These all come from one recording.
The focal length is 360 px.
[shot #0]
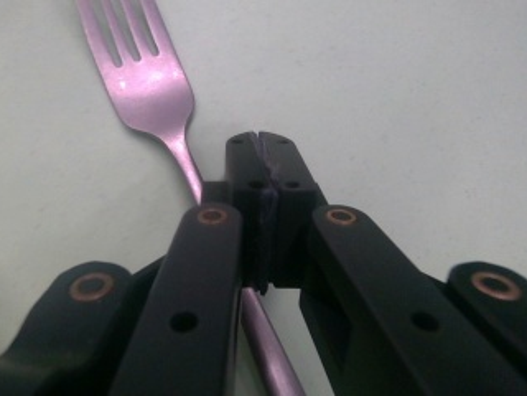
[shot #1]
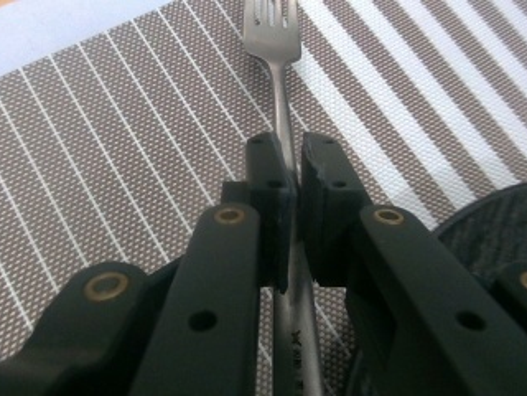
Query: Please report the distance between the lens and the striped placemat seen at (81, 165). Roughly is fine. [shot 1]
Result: ~14cm
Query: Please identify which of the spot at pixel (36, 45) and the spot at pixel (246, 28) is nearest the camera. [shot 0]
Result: the spot at pixel (36, 45)
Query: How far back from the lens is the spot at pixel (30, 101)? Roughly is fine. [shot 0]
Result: ~10cm
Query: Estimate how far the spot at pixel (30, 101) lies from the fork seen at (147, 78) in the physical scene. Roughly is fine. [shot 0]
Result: ~3cm
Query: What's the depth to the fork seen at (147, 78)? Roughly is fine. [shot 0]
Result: ~11cm
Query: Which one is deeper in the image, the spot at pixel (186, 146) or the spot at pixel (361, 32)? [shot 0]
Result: the spot at pixel (361, 32)
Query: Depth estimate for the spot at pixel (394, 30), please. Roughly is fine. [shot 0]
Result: ~14cm
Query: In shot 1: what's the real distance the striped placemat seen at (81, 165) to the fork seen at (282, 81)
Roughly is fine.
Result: ~9cm
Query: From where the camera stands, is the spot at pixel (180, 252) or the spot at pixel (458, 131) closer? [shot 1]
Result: the spot at pixel (180, 252)
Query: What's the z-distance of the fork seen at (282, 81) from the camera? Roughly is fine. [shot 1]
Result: ~14cm
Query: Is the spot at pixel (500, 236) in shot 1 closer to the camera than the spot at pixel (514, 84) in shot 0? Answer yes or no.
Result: yes
